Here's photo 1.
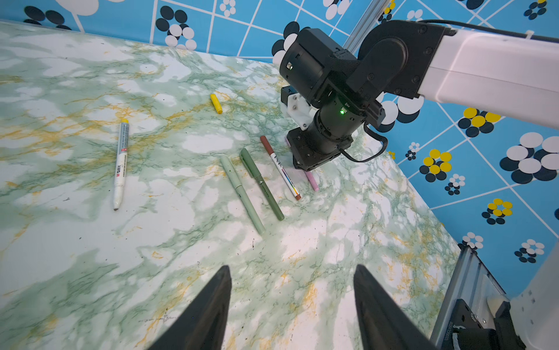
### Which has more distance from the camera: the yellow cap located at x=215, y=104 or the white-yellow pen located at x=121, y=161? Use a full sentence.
Given the white-yellow pen located at x=121, y=161 and the yellow cap located at x=215, y=104, the farther one from the lens is the yellow cap.

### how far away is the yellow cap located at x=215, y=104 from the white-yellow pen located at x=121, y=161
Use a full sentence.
As the crow flies, the white-yellow pen located at x=121, y=161 to the yellow cap located at x=215, y=104 is 7.2 inches.

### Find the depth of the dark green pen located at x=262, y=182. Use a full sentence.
The estimated depth of the dark green pen located at x=262, y=182 from the camera is 13.3 inches.

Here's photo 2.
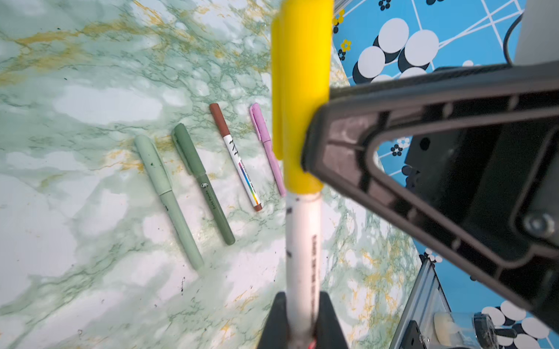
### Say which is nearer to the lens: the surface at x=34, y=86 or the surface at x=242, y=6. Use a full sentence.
Of the surface at x=34, y=86 and the surface at x=242, y=6, the one in front from the camera's view is the surface at x=34, y=86.

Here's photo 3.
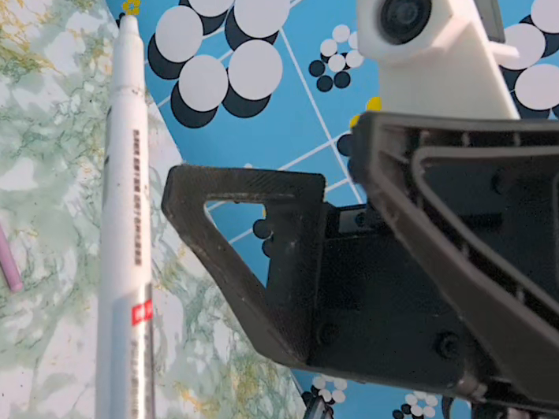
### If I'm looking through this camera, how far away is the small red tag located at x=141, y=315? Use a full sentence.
The small red tag located at x=141, y=315 is at a depth of 3.8 inches.

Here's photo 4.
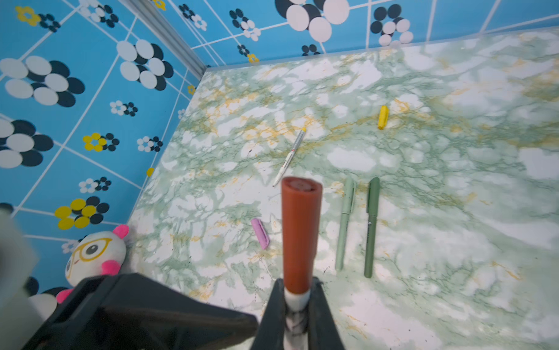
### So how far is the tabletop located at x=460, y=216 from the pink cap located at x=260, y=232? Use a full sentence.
The Euclidean distance from the tabletop located at x=460, y=216 to the pink cap located at x=260, y=232 measures 11.8 inches.

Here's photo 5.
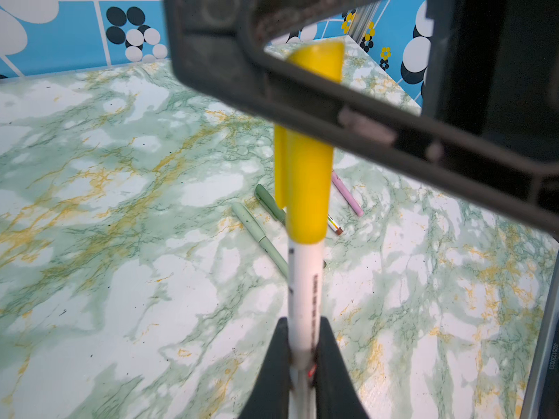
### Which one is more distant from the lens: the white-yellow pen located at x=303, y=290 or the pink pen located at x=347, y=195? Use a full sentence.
Given the white-yellow pen located at x=303, y=290 and the pink pen located at x=347, y=195, the farther one from the lens is the pink pen.

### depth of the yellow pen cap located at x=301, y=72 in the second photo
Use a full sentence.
The camera sees the yellow pen cap located at x=301, y=72 in the second photo at a depth of 2.0 inches.

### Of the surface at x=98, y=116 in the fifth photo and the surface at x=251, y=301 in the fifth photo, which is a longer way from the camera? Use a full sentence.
Between the surface at x=98, y=116 in the fifth photo and the surface at x=251, y=301 in the fifth photo, the one lying at greater depth is the surface at x=98, y=116 in the fifth photo.

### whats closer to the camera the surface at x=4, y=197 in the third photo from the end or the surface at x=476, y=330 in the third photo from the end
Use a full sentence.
Comparing the surface at x=4, y=197 in the third photo from the end and the surface at x=476, y=330 in the third photo from the end, the smaller distance from the camera belongs to the surface at x=476, y=330 in the third photo from the end.

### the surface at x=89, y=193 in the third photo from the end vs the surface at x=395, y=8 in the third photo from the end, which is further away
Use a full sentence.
Of the surface at x=89, y=193 in the third photo from the end and the surface at x=395, y=8 in the third photo from the end, the more distant from the viewpoint is the surface at x=89, y=193 in the third photo from the end.

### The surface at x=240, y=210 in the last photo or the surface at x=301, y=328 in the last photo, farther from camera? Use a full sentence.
Measured from the camera, the farther of the surface at x=240, y=210 in the last photo and the surface at x=301, y=328 in the last photo is the surface at x=240, y=210 in the last photo.

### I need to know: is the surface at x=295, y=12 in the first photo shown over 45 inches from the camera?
no

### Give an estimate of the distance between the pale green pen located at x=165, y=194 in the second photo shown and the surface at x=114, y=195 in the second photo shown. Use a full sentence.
The actual distance between the pale green pen located at x=165, y=194 in the second photo shown and the surface at x=114, y=195 in the second photo shown is close to 1.6 inches.

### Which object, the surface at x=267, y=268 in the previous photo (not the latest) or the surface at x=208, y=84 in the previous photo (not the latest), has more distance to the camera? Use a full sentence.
Between the surface at x=267, y=268 in the previous photo (not the latest) and the surface at x=208, y=84 in the previous photo (not the latest), the greater distance from the camera belongs to the surface at x=208, y=84 in the previous photo (not the latest).

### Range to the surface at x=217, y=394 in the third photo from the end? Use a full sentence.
The surface at x=217, y=394 in the third photo from the end is at a depth of 23.4 inches.

